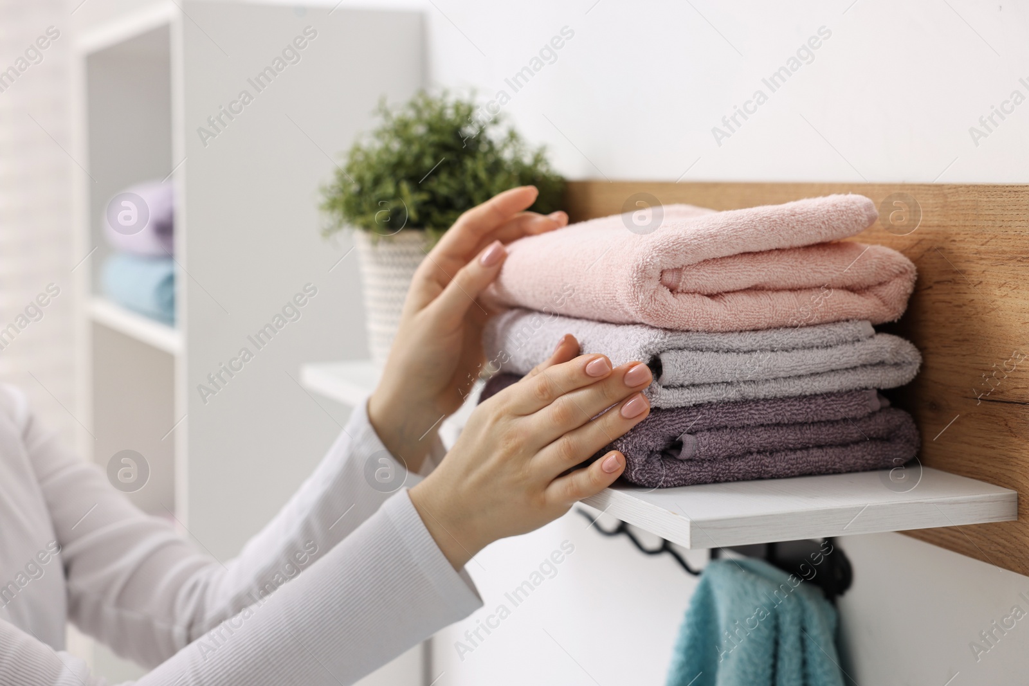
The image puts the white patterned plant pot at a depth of 133.9 centimetres.
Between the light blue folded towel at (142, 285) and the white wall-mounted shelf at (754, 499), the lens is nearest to the white wall-mounted shelf.
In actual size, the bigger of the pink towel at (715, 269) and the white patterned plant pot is the pink towel.
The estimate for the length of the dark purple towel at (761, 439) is 28.9 centimetres.
